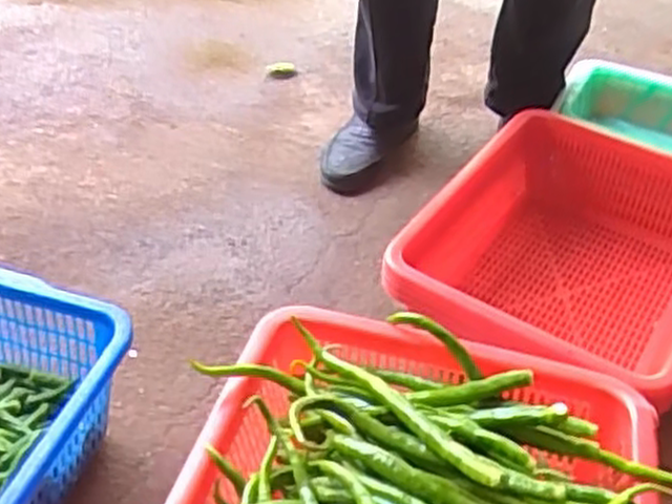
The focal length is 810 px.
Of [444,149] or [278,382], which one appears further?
[444,149]

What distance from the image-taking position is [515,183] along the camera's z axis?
1.22 meters

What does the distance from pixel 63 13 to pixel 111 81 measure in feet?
1.15

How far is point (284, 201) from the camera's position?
1313 millimetres

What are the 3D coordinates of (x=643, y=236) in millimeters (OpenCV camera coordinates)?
(457, -23, 1205)

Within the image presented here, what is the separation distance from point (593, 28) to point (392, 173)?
0.83 meters

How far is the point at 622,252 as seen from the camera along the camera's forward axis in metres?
1.19

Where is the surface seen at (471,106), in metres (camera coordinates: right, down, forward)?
(0.263, -0.281, 1.552)

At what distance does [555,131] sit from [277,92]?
584mm

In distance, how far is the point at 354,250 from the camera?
4.081ft

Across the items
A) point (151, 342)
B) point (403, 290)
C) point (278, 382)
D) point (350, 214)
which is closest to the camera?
point (278, 382)

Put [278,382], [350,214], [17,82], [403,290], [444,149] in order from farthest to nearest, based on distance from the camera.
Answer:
[17,82]
[444,149]
[350,214]
[403,290]
[278,382]

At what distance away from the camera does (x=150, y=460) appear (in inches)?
37.11

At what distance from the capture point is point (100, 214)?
4.141 feet

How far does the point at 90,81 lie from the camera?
1.55 meters

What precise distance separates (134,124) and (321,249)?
1.592ft

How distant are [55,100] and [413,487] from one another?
1.17 m

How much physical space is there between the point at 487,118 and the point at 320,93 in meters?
0.32

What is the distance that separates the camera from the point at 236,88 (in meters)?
1.52

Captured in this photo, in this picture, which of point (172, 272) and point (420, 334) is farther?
point (172, 272)

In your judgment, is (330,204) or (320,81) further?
(320,81)

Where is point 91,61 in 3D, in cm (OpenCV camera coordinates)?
(-48.7, -38.0, 160.1)

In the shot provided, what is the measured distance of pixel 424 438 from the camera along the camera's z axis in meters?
0.59
